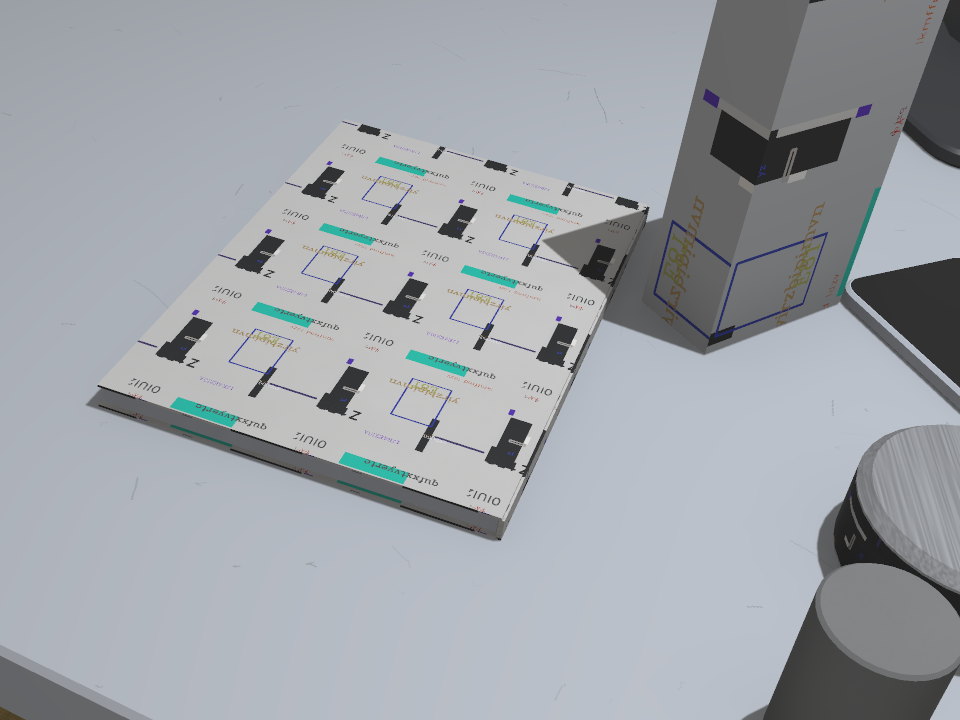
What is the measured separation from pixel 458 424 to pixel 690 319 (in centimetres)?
12.2

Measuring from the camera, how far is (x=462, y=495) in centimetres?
45.0

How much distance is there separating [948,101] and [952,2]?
15.1 cm

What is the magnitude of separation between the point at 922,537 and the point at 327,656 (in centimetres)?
19.0

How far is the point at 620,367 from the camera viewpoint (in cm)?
53.2

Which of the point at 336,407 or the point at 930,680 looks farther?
the point at 336,407

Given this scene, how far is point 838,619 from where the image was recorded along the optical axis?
36.1 cm

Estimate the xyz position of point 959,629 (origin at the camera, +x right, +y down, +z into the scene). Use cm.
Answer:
(13.0, 7.3, 36.3)

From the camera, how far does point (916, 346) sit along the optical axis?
1.823 feet

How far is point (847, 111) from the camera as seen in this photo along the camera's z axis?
1.652 feet

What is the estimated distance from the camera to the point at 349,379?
19.27 inches

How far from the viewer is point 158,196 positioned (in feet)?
1.920

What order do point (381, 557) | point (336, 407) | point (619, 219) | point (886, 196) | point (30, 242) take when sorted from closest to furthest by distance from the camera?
point (381, 557) < point (336, 407) < point (30, 242) < point (619, 219) < point (886, 196)

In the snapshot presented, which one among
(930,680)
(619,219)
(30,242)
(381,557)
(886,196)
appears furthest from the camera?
(886,196)

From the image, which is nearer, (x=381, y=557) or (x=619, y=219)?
(x=381, y=557)

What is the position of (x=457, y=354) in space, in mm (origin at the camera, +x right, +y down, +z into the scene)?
(-9, -2, 509)

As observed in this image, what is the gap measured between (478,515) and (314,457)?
0.194ft

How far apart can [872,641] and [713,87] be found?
227mm

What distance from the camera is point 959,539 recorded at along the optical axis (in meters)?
0.427

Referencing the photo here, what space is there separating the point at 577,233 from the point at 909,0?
0.553 ft

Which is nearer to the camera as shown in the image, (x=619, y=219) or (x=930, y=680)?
(x=930, y=680)

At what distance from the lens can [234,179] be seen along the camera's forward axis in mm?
604

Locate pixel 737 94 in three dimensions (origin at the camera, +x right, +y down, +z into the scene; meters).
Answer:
(0.094, -0.097, 0.490)
